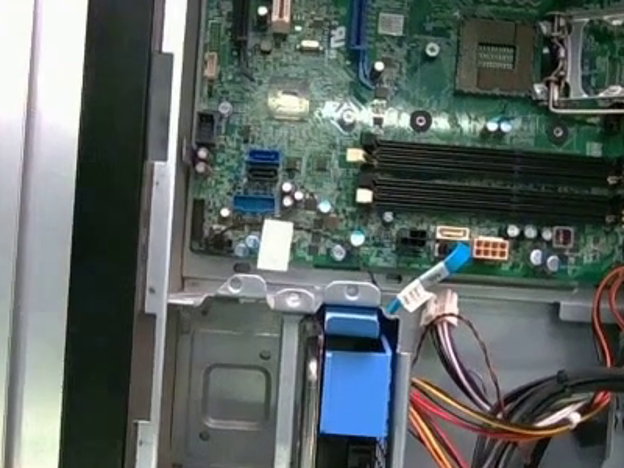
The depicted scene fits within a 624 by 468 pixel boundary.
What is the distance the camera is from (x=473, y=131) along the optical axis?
1.118ft

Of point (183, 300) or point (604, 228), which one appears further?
point (604, 228)

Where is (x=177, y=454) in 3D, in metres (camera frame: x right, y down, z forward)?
(-0.076, 0.123, 0.334)

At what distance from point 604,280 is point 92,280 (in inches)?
10.20

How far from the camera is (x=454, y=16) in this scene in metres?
0.34

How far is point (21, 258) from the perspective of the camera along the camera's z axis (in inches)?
13.69

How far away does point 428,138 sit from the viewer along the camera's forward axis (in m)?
0.34

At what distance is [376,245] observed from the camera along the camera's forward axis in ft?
1.09

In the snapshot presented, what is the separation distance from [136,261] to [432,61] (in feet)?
0.74

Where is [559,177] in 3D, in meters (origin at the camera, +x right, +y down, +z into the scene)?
(0.132, -0.030, 0.334)

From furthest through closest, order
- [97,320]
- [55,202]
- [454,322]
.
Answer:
[55,202], [454,322], [97,320]

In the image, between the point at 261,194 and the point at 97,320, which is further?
the point at 261,194

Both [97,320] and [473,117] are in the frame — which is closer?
[97,320]

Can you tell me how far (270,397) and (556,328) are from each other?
0.17 meters

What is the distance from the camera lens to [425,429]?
0.28 meters

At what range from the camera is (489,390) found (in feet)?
1.11

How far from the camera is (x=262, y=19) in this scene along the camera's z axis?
335 mm

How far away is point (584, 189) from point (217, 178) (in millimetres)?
197

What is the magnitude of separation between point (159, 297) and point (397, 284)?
18.6 centimetres

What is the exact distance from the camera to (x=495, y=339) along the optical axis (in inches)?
13.48

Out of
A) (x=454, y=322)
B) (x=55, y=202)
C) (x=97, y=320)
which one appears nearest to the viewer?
(x=97, y=320)

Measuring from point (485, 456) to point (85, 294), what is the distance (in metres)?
0.20

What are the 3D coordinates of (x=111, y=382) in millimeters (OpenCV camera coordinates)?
(-57, 42, 172)
